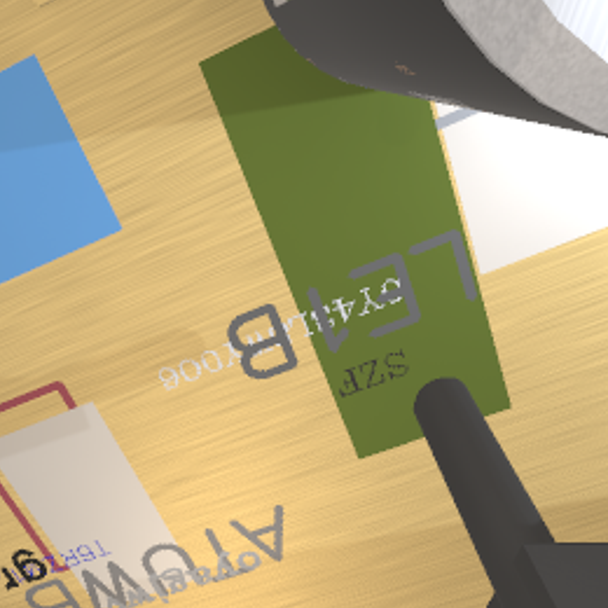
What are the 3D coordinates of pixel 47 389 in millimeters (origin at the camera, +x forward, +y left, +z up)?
(177, 81, -27)

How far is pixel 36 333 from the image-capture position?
16.9cm

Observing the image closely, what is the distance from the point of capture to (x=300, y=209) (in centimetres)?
17.0

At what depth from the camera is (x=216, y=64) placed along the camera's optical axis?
0.152 m

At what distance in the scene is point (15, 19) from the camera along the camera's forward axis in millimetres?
138

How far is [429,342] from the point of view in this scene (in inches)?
7.64

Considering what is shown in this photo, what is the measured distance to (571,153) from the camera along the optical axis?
17.9 centimetres

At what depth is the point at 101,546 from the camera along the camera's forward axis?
8.06 inches

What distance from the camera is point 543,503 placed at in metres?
0.227

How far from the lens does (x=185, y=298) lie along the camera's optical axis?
0.571ft

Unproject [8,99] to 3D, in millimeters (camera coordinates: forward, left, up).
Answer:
(144, 77, 53)
